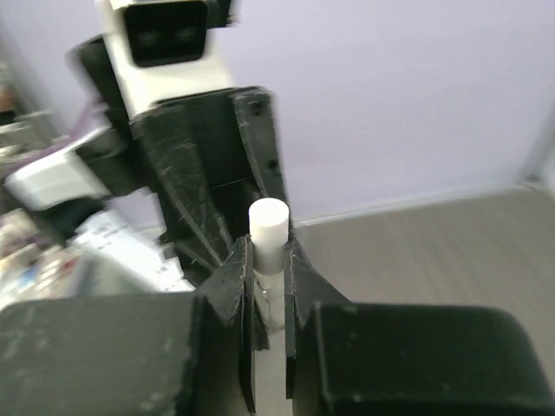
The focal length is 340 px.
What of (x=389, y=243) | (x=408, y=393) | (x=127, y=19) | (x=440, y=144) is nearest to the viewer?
(x=408, y=393)

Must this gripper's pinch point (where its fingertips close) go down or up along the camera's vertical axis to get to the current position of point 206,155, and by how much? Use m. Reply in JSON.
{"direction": "up", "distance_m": 0.046}

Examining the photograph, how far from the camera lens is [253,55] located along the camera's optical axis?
1.875ft

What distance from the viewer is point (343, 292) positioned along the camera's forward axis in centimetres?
63.3

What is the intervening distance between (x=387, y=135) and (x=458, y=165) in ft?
0.739

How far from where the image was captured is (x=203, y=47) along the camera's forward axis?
17.9 cm

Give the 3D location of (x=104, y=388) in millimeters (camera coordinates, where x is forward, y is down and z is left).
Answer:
(29, 16, 15)

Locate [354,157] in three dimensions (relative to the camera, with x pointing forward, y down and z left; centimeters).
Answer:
(74.9, -11.1, -16.6)

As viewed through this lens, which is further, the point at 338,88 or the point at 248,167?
the point at 338,88

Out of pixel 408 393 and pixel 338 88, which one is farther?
pixel 338 88

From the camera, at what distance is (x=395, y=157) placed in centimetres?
76.7

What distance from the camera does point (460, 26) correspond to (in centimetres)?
59.3

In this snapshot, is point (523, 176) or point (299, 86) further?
point (523, 176)

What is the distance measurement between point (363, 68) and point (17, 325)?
2.192ft

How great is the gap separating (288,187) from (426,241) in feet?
1.034

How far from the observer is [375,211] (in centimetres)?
77.3

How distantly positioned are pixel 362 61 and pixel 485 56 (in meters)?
0.244

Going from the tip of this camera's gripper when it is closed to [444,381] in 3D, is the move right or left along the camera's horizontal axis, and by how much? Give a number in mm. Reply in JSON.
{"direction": "right", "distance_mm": 17}

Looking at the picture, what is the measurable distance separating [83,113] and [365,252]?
0.576 meters

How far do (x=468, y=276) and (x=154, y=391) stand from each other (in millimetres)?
706

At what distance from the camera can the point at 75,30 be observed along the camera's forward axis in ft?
1.623

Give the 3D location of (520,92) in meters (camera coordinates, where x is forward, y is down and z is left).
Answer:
(0.702, -0.241, -0.506)

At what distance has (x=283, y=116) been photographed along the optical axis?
2.157 feet

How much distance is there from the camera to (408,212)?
2.483 ft

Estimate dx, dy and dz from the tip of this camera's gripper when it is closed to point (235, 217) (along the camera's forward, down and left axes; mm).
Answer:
(33, -13, 20)

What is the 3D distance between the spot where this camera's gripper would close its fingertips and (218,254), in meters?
0.027

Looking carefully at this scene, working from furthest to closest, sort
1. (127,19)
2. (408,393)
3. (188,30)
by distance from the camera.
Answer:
(188,30), (127,19), (408,393)
